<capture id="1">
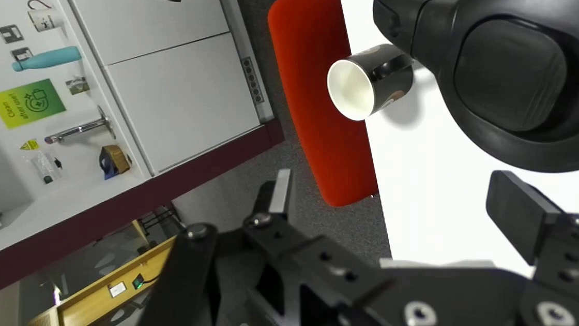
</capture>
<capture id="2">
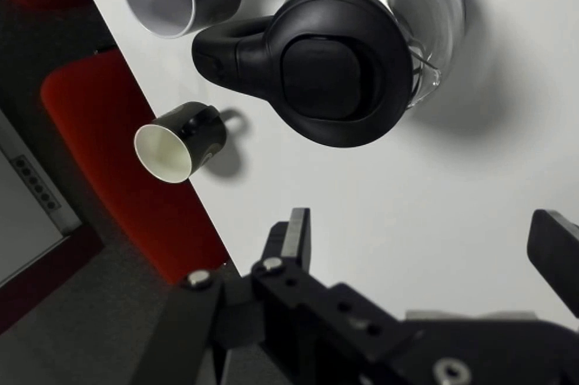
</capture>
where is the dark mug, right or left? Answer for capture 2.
left
